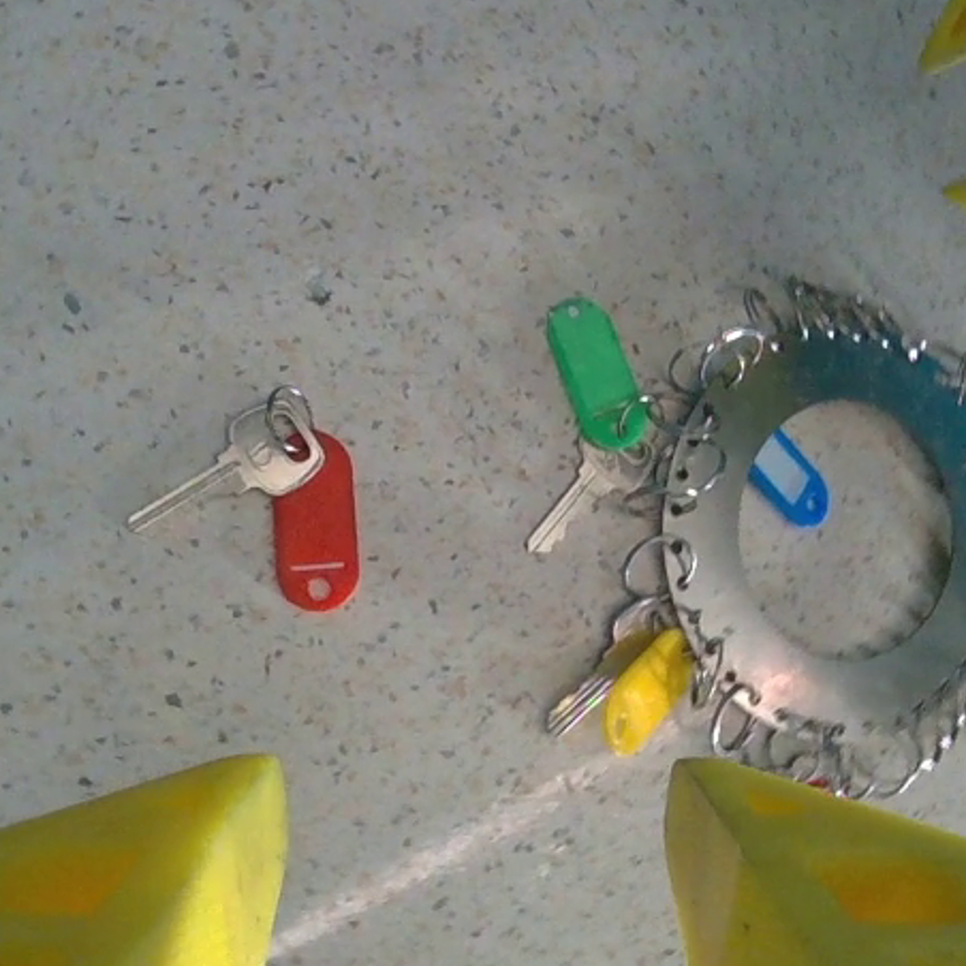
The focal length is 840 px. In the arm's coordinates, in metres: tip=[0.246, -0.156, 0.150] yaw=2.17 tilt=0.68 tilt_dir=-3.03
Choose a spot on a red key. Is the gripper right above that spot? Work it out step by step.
Red key: at (315, 516)
Where the gripper would land: (295, 676)
Error right in the image ≈ 0.004 m
Error up in the image ≈ 0.042 m
Image right, in the arm's axes = (cos(yaw), sin(yaw)) = (cos(2.17), sin(2.17)) = (-0.564, 0.826)
Image up, in the arm's axes = (-sin(yaw), cos(yaw)) = (-0.826, -0.564)
Move = error right · image right + error up · image up = 0.004 · (-0.564, 0.826) + 0.042 · (-0.826, -0.564) = (-0.037, -0.020) m
Target = tip + move = (0.246, -0.156) + (-0.037, -0.020) = (0.209, -0.176) m
Distance to move = √((-0.037)² + (-0.020)²) = 0.042 m
Lined up (within 0.02 m)? 0.042 ≥ 0.02, so no
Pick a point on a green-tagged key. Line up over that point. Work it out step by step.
Green-tagged key: at (584, 343)
Where the gripper would land: (295, 676)
Error right in the image ≈ 0.085 m
Error up in the image ≈ 0.097 m
Image right, in the arm's axes = (cos(yaw), sin(yaw)) = (cos(2.17), sin(2.17)) = (-0.564, 0.826)
Image up, in the arm's axes = (-sin(yaw), cos(yaw)) = (-0.826, -0.564)
Move = error right · image right + error up · image up = 0.085 · (-0.564, 0.826) + 0.097 · (-0.826, -0.564) = (-0.128, 0.016) m
Target = tip + move = (0.246, -0.156) + (-0.128, 0.016) = (0.118, -0.140) m
Distance to move = √((-0.128)² + 0.016²) = 0.129 m
Lined up before the move (within 0.02 m)? 0.129 ≥ 0.02, so no
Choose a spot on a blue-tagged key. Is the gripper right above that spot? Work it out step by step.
Blue-tagged key: at (785, 473)
Where the gripper would land: (295, 676)
Error right in the image ≈ 0.159 m
Error up in the image ≈ 0.061 m
Image right, in the arm's axes = (cos(yaw), sin(yaw)) = (cos(2.17), sin(2.17)) = (-0.564, 0.826)
Image up, in the arm's axes = (-sin(yaw), cos(yaw)) = (-0.826, -0.564)
Move = error right · image right + error up · image up = 0.159 · (-0.564, 0.826) + 0.061 · (-0.826, -0.564) = (-0.140, 0.097) m
Target = tip + move = (0.246, -0.156) + (-0.140, 0.097) = (0.106, -0.059) m
Distance to move = √((-0.140)² + 0.097²) = 0.170 m
Lined up (within 0.02 m)? 0.170 ≥ 0.02, so no
